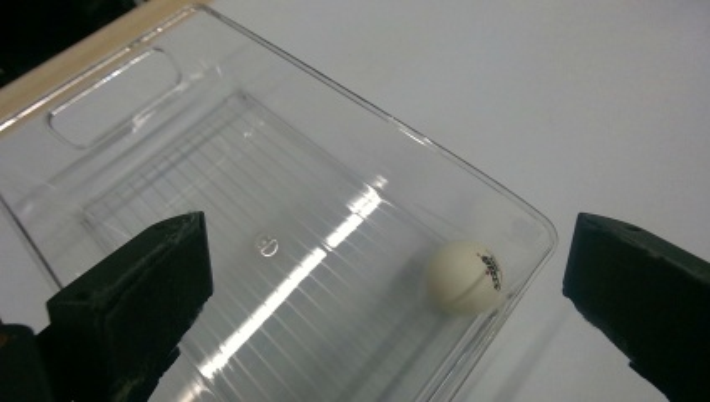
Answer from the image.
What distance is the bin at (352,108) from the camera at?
29.2 cm or so.
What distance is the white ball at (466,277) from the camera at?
17.7 cm or so.
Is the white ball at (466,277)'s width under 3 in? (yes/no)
yes
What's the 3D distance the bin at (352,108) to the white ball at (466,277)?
They're about 17.0 cm apart.
